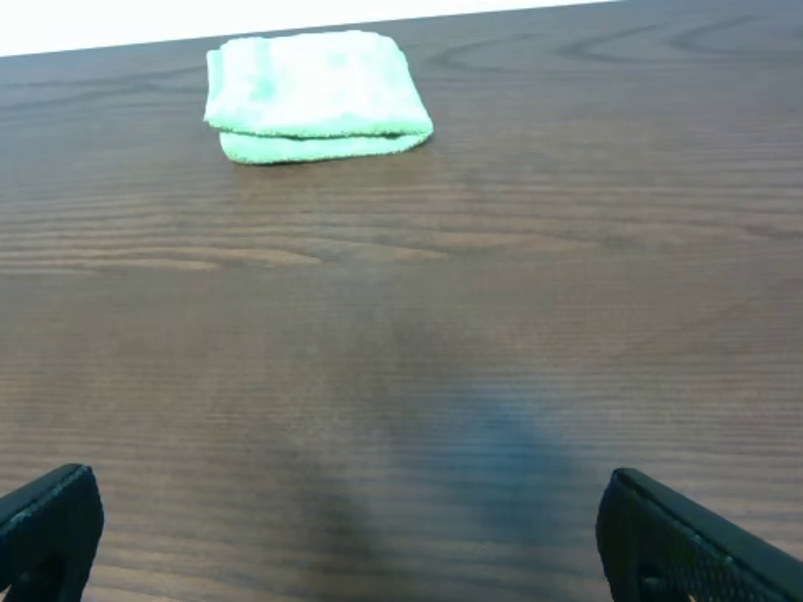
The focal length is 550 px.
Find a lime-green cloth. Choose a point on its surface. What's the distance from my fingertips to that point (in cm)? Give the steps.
Where the fingertips would meet: pixel (338, 494), depth ~ 9.5 cm
Lime-green cloth: pixel (311, 101), depth ~ 37.6 cm
Forward = object depth - fingertip depth = 37.6 - 9.5 = 28.1 cm
Right of the fingertips ~ -2.1 cm
Down from the fingertips ~ -17.3 cm
Straight-line distance = sqrt(forward**2 + right**2 + down**2) = sqrt(28.1**2 + (-2.1)**2 + (-17.3)**2) = 33.1 cm
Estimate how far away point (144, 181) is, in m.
0.39
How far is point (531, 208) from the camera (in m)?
0.33
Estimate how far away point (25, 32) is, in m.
0.58
